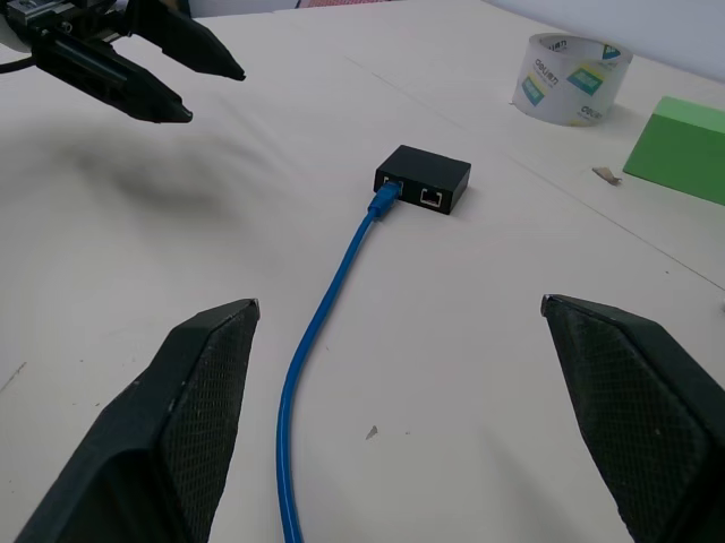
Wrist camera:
What depth does the camera see the spot at pixel (169, 215) at?
A) 27.1 centimeters
B) 46.3 centimeters
Answer: A)
How far off is the spot at pixel (561, 102) from whoever took this picture?
A) 22.4 centimeters
B) 40.4 centimeters
C) 12.4 centimeters
D) 72.9 centimeters
Answer: B)
I'd like the distance from the camera to the spot at pixel (480, 182).
A) 16.2 centimeters
B) 64.9 centimeters
C) 32.4 centimeters
D) 8.1 centimeters
Answer: C)
I'd like to know which is nearer the camera: the spot at pixel (283, 134) or the spot at pixel (207, 441).
A) the spot at pixel (207, 441)
B) the spot at pixel (283, 134)
Answer: A)
How much distance lies between the spot at pixel (207, 441) and the spot at pixel (554, 221), point to point?
A) 14.1 centimeters
B) 7.1 centimeters
C) 27.9 centimeters
Answer: C)
Tell me the distance from the camera to the spot at pixel (554, 221).
A) 29.5 centimeters
B) 15.3 centimeters
Answer: A)
From the camera, how far is the spot at pixel (685, 474)?
A) 5.9 centimeters
B) 0.9 centimeters
C) 3.2 centimeters
D) 1.7 centimeters
Answer: A)
How far do you reckon the spot at pixel (283, 134) is from the spot at pixel (561, 102)?
A) 11.5 centimeters
B) 25.3 centimeters
C) 55.6 centimeters
Answer: B)
